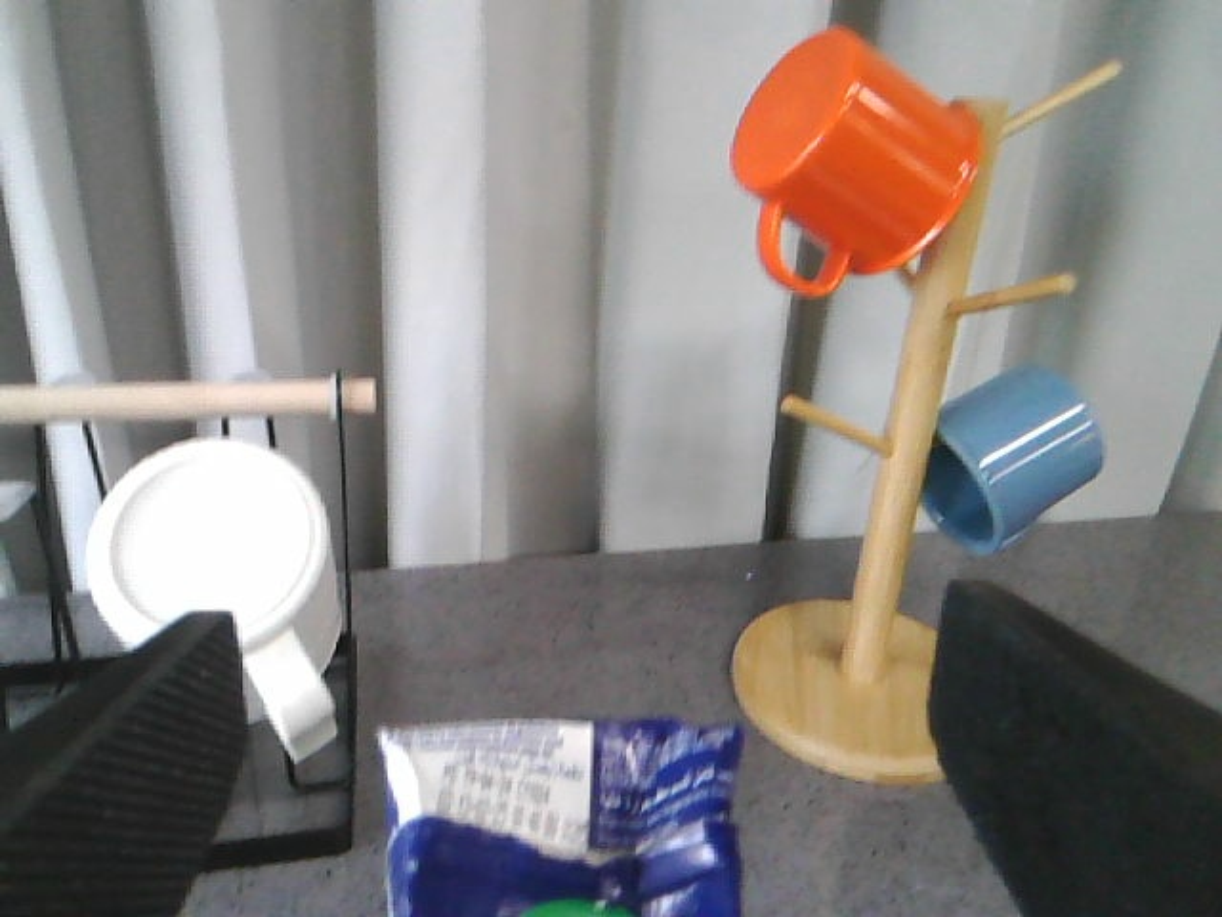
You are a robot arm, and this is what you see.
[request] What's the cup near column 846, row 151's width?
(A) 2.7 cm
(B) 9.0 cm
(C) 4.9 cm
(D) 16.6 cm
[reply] B
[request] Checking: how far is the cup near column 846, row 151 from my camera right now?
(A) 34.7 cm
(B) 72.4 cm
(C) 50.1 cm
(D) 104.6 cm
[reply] A
